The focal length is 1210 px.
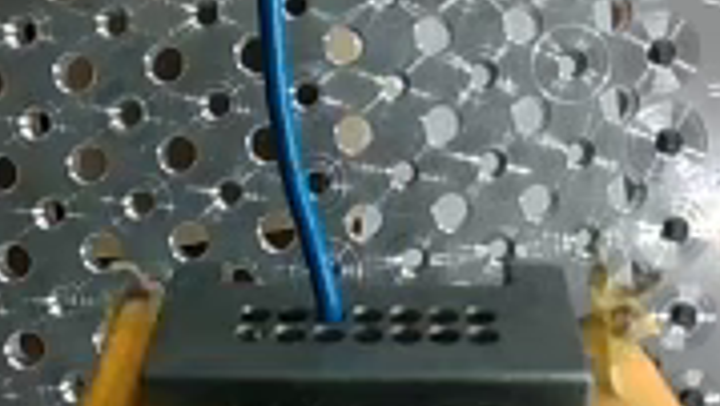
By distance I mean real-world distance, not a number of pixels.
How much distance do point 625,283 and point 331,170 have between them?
75 mm

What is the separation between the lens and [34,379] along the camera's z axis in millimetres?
289

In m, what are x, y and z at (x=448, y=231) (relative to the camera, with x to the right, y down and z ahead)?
(0.021, 0.007, 0.287)

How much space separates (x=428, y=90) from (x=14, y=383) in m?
0.121

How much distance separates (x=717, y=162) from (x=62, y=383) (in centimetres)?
16.5

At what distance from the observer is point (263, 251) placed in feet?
0.939

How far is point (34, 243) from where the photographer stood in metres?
0.282

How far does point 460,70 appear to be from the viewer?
28.3 centimetres

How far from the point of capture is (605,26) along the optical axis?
284mm

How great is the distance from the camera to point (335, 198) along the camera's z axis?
285mm

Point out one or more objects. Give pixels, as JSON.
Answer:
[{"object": "black connector", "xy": [360, 359]}, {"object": "blue cable", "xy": [283, 78]}]

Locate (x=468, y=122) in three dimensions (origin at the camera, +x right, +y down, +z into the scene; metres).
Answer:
(0.025, -0.019, 0.285)

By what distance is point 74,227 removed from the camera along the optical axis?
0.283 meters

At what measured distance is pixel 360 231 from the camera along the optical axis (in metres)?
0.287

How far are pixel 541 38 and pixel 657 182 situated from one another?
1.73 inches
